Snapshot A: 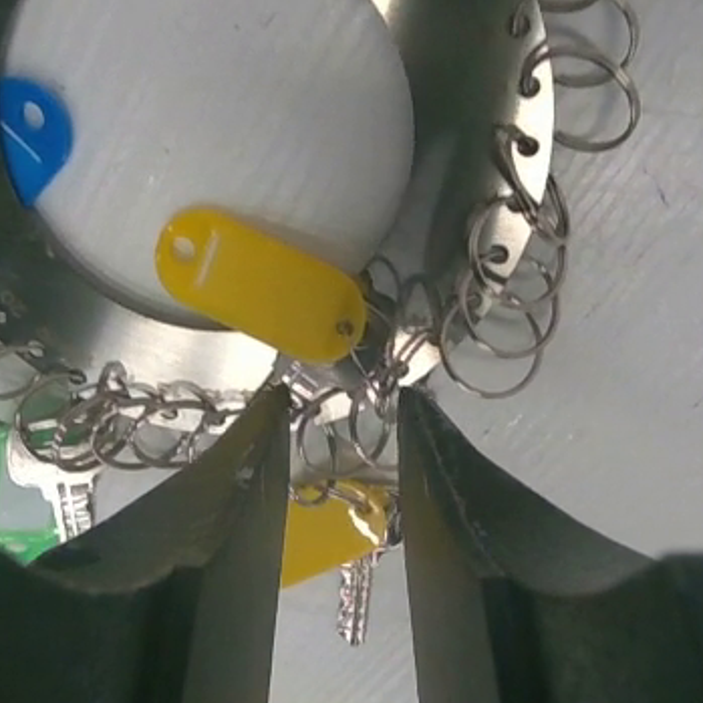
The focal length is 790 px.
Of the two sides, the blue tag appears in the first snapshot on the left.
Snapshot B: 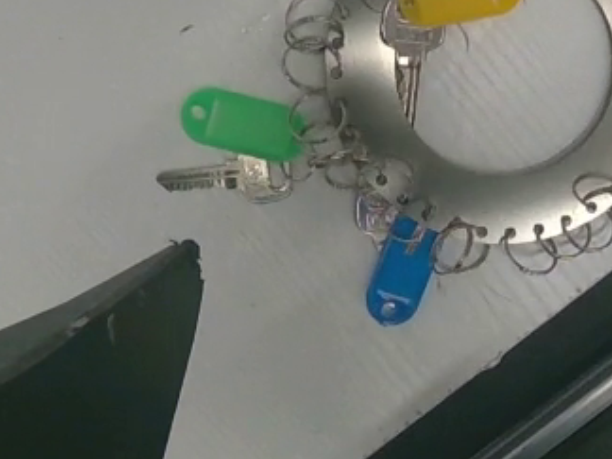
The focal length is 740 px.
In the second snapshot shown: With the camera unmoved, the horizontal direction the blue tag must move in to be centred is left.
